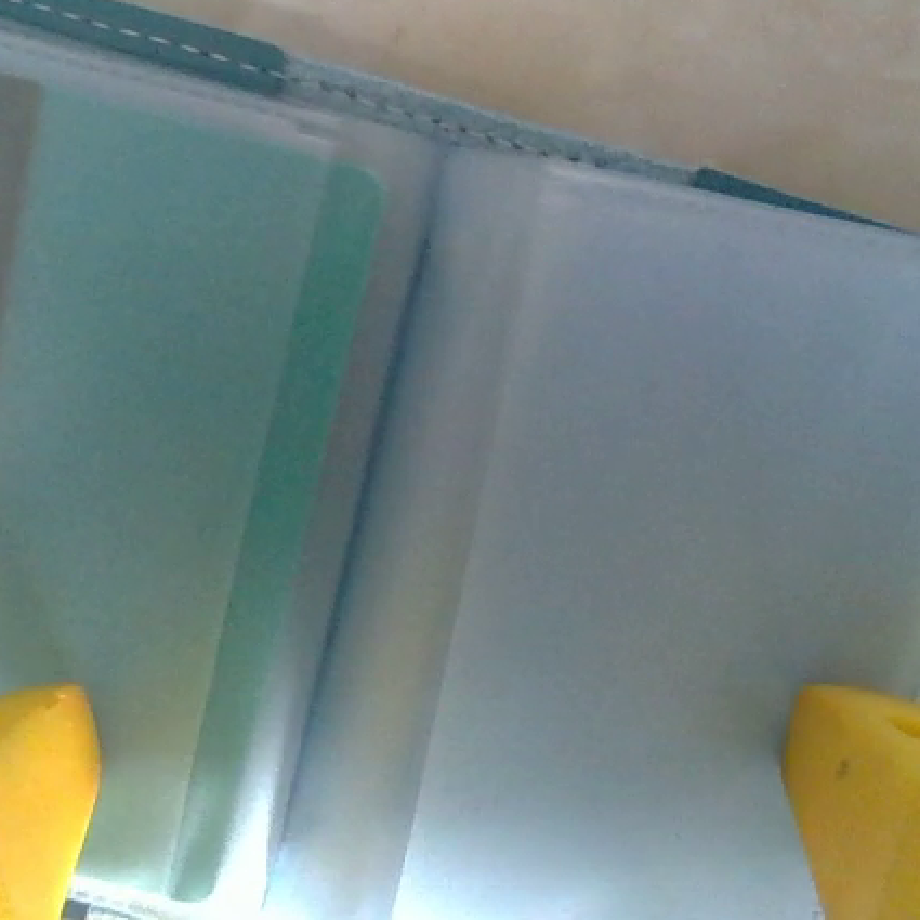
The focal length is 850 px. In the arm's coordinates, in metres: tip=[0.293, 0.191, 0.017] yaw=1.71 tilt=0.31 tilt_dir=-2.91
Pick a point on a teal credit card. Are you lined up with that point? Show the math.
Teal credit card: at (115, 488)
Spot straight below the gripper: (445, 731)
Error right in the picture ≈ -0.034 m
Error up in the picture ≈ 0.028 m
Picture right, in the arm's axes = (cos(yaw), sin(yaw)) = (cos(1.71), sin(1.71)) = (-0.139, 0.990)
Picture up, in the arm's axes = (-sin(yaw), cos(yaw)) = (-0.990, -0.139)
Move = error right * picture right + error up * picture up = -0.034 * (-0.139, 0.990) + 0.028 * (-0.990, -0.139) = (-0.023, -0.038) m
New position = tip + move = (0.293, 0.191) + (-0.023, -0.038) = (0.270, 0.153) m
Distance to move = sqrt((-0.023)^2 + (-0.038)^2) = 0.044 m
Lined up (within 0.02 m)? 0.044 >= 0.02, so no
